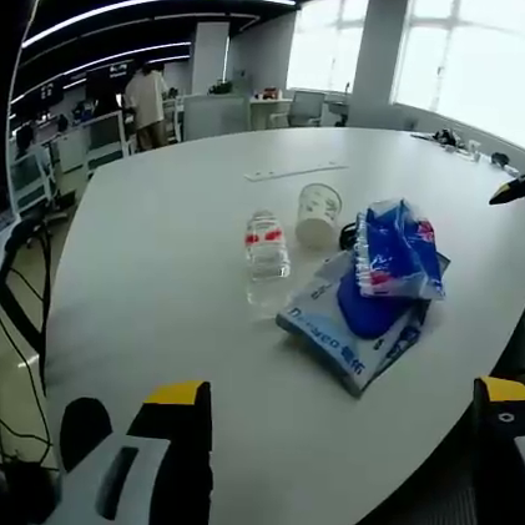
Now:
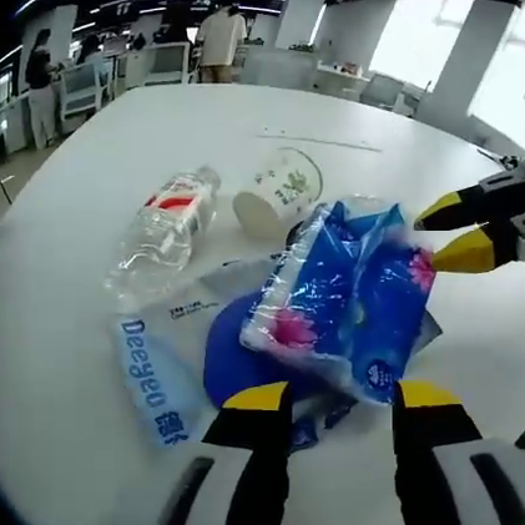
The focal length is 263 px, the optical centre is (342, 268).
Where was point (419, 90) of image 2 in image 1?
[339, 94]
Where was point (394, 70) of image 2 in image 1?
[311, 83]
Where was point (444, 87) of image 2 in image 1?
[362, 85]
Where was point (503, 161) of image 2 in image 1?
[436, 137]
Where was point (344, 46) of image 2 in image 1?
[258, 73]
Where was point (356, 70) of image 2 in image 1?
[276, 93]
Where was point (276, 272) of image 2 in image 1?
[356, 255]
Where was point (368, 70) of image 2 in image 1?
[286, 90]
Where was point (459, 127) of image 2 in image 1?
[388, 119]
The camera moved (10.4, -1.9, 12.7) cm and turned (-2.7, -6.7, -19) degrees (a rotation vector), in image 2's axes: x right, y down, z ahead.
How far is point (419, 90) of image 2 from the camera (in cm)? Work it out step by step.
Match in image 1: (339, 94)
Lens distortion: too large to triangulate
Estimated depth ≈ 277.7 cm
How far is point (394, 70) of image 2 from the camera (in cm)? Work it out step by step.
Match in image 1: (311, 83)
Lens distortion: too large to triangulate
Estimated depth ≈ 316.4 cm
